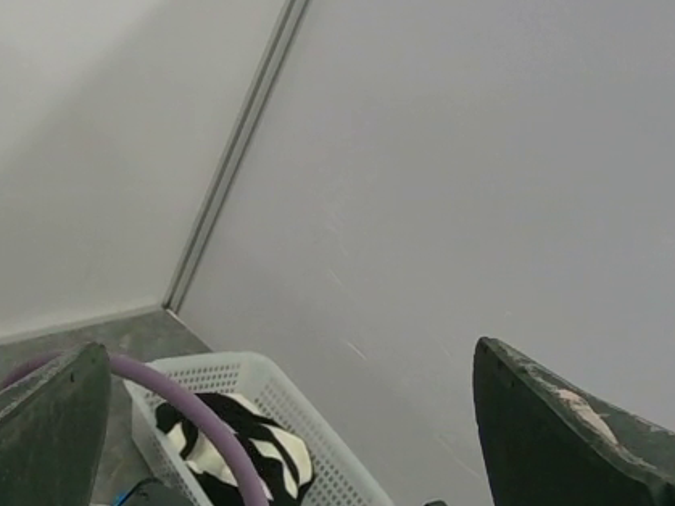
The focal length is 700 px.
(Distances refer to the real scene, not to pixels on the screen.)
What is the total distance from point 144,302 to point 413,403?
1.711 ft

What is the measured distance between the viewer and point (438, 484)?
105.0cm

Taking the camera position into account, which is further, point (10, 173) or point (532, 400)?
point (10, 173)

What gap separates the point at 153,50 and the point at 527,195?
544mm

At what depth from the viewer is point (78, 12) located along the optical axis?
830mm

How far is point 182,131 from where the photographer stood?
108.5 centimetres

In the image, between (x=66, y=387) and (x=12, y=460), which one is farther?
(x=66, y=387)

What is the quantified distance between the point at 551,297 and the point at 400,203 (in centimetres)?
25.4

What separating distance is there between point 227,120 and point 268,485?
0.599 meters

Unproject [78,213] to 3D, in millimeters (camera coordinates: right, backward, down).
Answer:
(-385, -1011, -58)

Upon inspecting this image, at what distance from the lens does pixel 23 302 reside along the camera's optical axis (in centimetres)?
102.0

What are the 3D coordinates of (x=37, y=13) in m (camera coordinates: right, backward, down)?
(-0.349, -0.793, -0.278)

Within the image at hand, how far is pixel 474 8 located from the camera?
951 mm

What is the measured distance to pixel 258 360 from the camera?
1.075m

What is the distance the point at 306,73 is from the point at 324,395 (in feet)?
1.712

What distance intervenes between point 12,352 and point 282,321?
1.409ft

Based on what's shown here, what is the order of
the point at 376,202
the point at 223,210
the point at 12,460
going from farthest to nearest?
the point at 223,210, the point at 376,202, the point at 12,460

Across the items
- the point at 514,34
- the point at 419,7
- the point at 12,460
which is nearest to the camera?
the point at 12,460

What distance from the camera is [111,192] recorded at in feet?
3.411

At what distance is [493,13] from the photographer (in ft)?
3.074

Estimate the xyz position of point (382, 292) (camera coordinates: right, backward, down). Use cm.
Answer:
(6.7, -107.1, 6.1)

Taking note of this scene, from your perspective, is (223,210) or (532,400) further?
(223,210)

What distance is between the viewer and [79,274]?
42.63 inches
